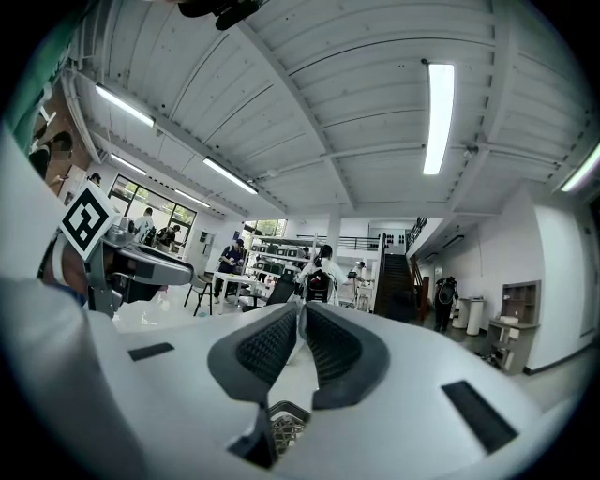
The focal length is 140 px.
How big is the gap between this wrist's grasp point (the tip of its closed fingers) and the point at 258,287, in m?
3.446

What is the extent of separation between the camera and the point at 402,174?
1931 mm

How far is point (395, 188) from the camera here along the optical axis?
7.595 ft

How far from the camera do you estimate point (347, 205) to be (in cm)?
323.8

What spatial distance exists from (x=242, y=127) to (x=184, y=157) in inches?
74.73

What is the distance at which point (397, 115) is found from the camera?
1.109 m

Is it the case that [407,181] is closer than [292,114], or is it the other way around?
[292,114]

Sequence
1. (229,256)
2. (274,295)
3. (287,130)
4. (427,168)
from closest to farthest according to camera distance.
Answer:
(427,168) < (287,130) < (274,295) < (229,256)

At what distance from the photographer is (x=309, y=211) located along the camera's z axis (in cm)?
372.9

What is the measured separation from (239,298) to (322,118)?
419.2cm

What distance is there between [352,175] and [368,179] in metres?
0.311

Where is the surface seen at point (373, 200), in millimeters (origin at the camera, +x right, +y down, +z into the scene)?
(1532, -754, 2864)

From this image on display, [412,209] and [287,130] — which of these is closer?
[287,130]

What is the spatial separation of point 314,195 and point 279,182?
84.9cm

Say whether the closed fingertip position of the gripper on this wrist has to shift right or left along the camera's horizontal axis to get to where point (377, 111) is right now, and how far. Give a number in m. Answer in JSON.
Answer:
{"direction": "right", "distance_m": 0.814}

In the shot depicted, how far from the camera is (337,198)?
313.7cm

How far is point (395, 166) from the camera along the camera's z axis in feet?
5.996

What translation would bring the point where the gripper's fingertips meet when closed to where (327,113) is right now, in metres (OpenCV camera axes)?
(0.292, -1.461, 1.241)

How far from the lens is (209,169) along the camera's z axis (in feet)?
9.191

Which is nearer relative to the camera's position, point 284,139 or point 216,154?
point 284,139

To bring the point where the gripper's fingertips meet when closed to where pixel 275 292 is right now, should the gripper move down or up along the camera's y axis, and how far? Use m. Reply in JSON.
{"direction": "down", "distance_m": 0.940}

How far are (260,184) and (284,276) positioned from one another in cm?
217.7

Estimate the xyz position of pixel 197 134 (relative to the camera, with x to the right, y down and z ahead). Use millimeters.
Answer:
(-1822, -1729, 1803)

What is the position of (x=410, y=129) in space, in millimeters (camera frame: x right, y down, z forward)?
(1261, -1238, 1204)

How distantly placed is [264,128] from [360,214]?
2.464m

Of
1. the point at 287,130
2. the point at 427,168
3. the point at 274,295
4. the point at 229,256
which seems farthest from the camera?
the point at 229,256

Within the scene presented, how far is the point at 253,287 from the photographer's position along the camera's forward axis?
3.090 meters
